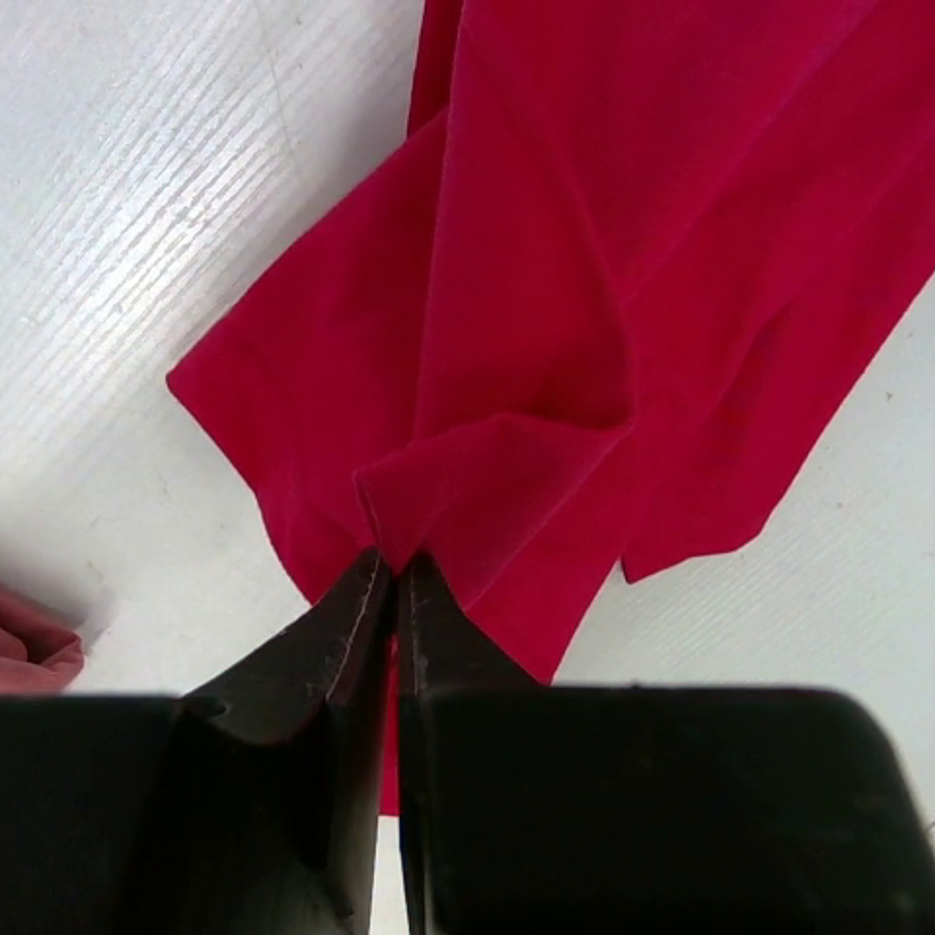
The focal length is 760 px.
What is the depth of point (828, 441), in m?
0.246
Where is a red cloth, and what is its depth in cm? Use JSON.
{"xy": [565, 345], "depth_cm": 16.8}
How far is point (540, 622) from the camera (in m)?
0.239
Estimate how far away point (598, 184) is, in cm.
17.4
